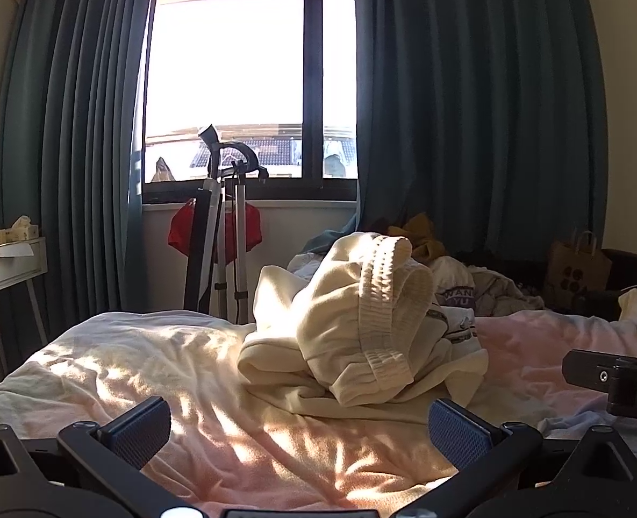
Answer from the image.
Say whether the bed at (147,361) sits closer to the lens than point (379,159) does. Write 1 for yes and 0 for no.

1

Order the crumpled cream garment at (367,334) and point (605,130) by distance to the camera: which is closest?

crumpled cream garment at (367,334)

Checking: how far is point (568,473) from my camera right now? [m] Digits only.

0.066

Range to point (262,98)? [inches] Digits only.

72.1

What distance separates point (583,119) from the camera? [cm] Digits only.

171.5

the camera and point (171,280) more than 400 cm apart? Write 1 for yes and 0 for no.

0

